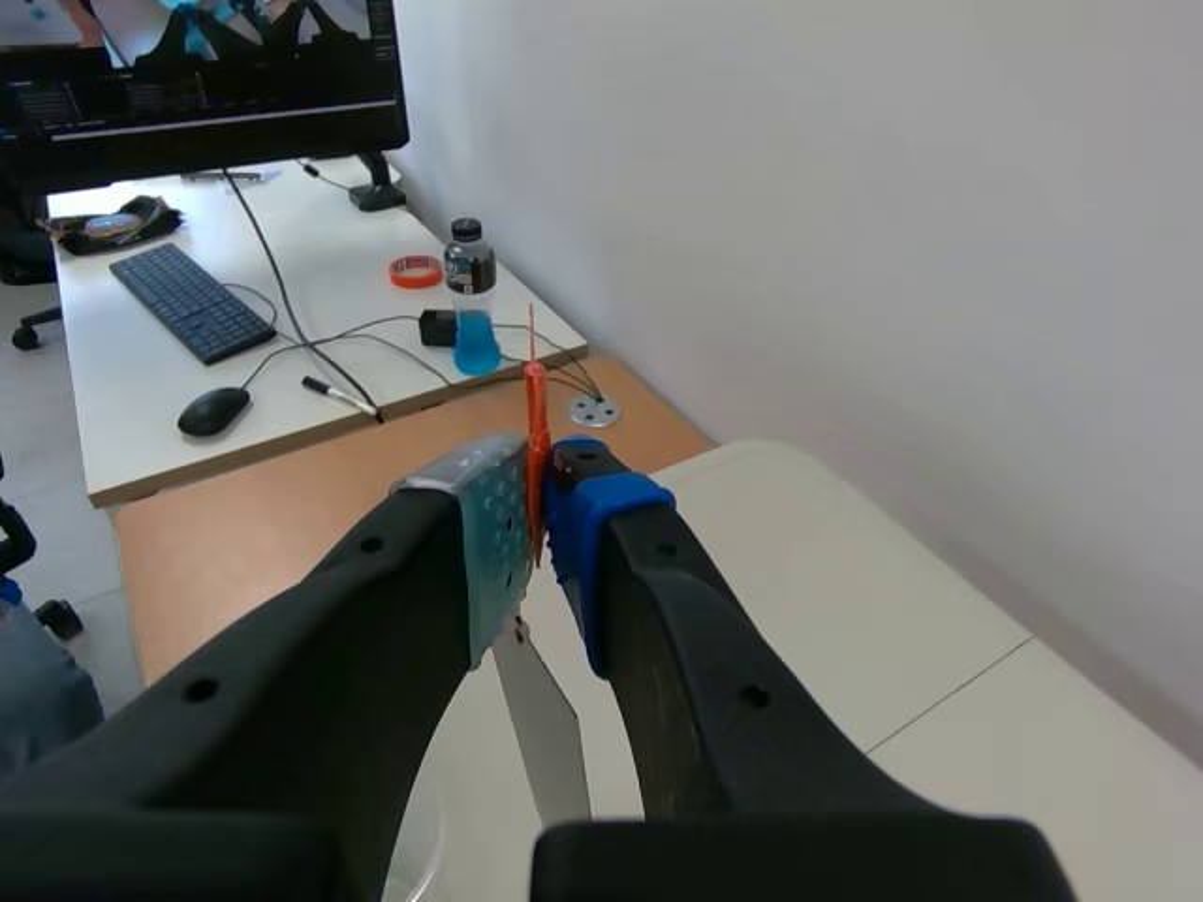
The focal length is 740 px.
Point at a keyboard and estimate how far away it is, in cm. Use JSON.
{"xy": [190, 301], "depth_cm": 118.6}
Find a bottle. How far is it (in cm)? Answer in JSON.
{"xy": [470, 262], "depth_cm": 96.8}
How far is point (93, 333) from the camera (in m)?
1.124
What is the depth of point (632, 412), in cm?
103.6
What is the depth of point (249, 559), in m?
0.810
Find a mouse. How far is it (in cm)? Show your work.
Pixel: (211, 414)
Edges: (180, 429), (249, 394)
Apparent size = √((249 − 180)² + (429 − 394)²) = 77 px
Physical size ≈ 9.7 cm
Depth = focal length × physical size / apparent size = 740 × 9.7 / 77 = 93.2 cm
